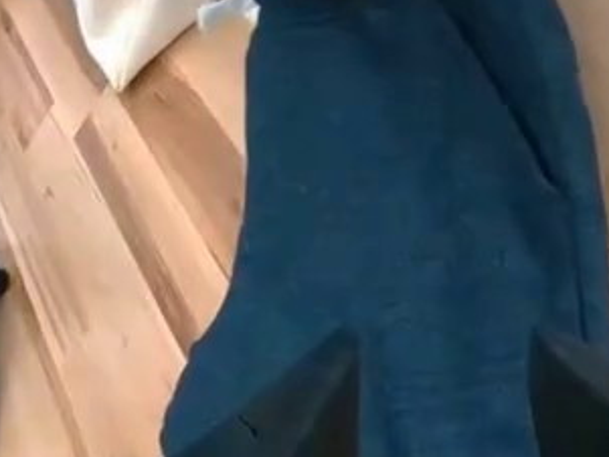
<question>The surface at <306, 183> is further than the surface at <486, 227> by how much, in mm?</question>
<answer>about 57 millimeters</answer>
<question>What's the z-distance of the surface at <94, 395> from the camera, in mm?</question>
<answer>about 367 millimeters</answer>
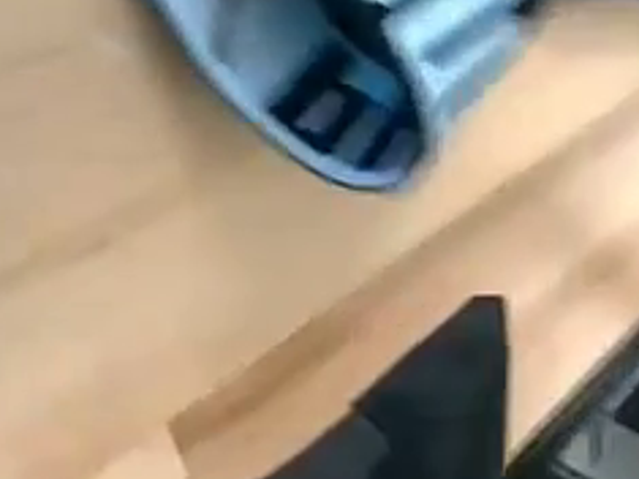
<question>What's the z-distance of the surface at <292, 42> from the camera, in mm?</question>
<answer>about 164 millimeters</answer>
